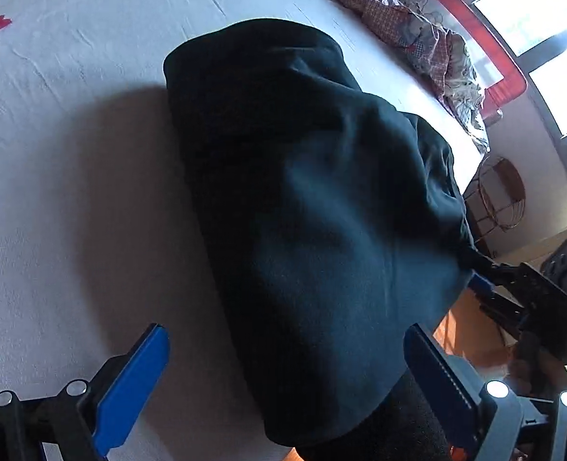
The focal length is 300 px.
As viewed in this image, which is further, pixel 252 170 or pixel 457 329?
pixel 457 329

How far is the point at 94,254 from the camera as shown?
0.416ft

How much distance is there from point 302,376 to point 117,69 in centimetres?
23.2

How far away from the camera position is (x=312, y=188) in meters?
0.15

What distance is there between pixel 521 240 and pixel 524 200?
0.977ft

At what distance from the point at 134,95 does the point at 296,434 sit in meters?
0.23

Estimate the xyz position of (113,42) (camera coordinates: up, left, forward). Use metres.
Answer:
(0.155, 0.137, 0.178)

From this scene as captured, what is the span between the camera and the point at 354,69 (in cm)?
43.9

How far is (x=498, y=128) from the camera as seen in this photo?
1519 mm

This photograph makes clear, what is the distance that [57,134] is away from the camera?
13.2 centimetres

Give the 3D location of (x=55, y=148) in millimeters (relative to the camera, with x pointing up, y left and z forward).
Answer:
(49, 129, 130)

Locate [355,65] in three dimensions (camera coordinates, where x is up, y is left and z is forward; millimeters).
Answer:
(288, -125, 452)

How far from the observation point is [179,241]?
15.9 cm

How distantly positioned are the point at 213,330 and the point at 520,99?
218.6 cm

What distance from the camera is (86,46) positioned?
16.1cm

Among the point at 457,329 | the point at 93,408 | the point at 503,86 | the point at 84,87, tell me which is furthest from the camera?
the point at 457,329

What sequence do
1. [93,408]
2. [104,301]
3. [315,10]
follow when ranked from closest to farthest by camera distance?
[93,408] < [104,301] < [315,10]

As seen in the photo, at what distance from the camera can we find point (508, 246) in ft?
5.69

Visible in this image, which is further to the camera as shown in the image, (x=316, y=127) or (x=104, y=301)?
(x=316, y=127)

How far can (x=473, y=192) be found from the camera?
173.4cm

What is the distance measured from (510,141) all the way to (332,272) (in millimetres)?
2099

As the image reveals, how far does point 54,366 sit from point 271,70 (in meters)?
0.18

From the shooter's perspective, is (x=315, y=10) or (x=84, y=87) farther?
(x=315, y=10)
